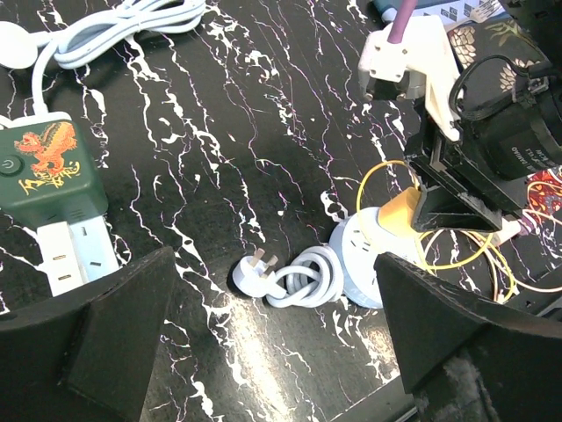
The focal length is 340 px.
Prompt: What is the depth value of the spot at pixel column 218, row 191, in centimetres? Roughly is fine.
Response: roughly 34 centimetres

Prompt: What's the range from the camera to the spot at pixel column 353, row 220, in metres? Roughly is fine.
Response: roughly 0.34 metres

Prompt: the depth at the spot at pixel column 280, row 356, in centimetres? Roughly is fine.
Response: roughly 31 centimetres

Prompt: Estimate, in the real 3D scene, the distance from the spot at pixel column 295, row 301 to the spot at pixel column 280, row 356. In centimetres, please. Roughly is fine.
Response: roughly 5 centimetres

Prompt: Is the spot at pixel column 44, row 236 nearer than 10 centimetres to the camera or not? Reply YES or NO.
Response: NO

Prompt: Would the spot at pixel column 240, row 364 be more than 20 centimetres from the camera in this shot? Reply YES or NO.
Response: YES

